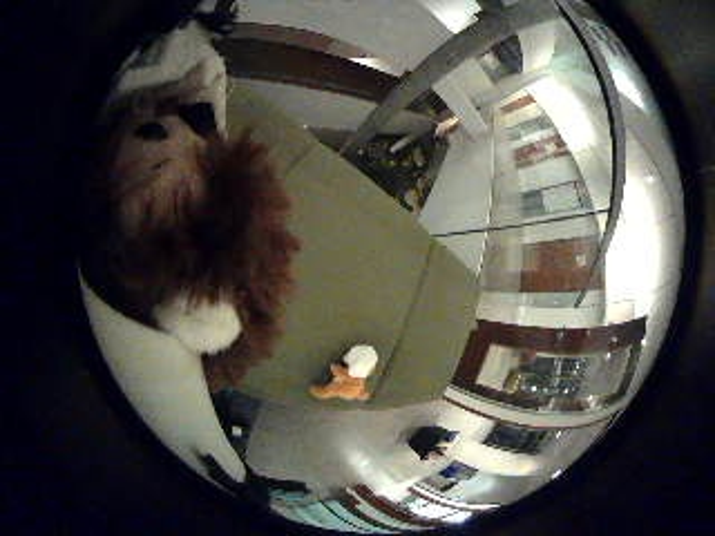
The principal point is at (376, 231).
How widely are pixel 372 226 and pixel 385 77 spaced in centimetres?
595.8

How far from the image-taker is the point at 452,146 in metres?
4.860

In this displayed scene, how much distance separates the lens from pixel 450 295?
2.316ft

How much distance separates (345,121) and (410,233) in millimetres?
5194

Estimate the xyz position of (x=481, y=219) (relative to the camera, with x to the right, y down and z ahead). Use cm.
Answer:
(166.6, -11.6, 247.2)

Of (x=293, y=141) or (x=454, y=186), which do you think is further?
(x=454, y=186)

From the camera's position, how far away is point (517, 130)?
3.734 metres

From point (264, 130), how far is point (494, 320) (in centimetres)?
236.0

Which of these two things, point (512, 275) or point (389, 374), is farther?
point (512, 275)

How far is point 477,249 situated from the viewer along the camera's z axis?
2.224 meters

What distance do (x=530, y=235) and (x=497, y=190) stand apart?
119.1cm

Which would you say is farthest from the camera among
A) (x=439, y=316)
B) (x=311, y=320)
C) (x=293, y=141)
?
(x=439, y=316)

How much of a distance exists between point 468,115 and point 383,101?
244.1cm

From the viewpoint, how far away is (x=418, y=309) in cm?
58.6

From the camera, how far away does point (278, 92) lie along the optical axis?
2.843 meters

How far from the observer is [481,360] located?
1.256 metres

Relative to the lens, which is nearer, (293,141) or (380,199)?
(293,141)

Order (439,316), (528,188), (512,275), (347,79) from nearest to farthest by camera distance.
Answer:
(439,316), (512,275), (528,188), (347,79)

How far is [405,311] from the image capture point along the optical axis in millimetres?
548

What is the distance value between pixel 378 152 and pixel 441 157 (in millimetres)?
2071

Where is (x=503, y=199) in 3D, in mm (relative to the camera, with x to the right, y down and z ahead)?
(2139, -467, 2442)

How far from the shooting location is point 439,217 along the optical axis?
11.043ft

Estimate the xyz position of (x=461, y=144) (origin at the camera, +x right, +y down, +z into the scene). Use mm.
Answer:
(2555, -2581, 4560)
